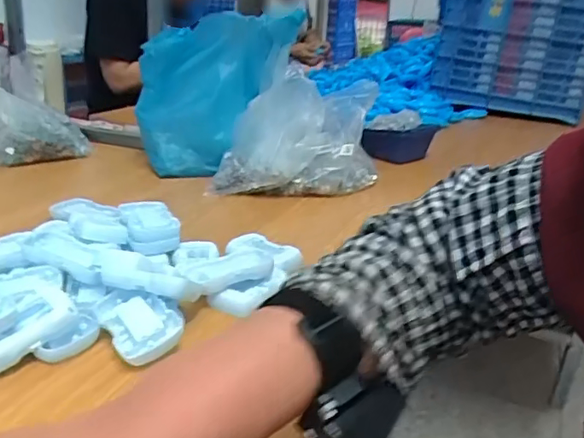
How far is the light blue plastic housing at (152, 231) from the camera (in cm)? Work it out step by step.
Edge pixels: (121, 220), (179, 220)
True span ~ 6.7 cm
Span in the image = 179 - 121 = 58 px
Focal length ~ 560 px
Distance = focal length * true span / span in the image = 560 * 6.7 / 58 = 64.7 cm
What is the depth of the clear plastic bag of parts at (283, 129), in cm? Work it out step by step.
Edge pixels: (211, 180), (377, 178)
True span ~ 26.5 cm
Span in the image = sqrt((377 - 211)**2 + (180 - 178)**2) = 166 px
Distance = focal length * true span / span in the image = 560 * 26.5 / 166 = 89.4 cm
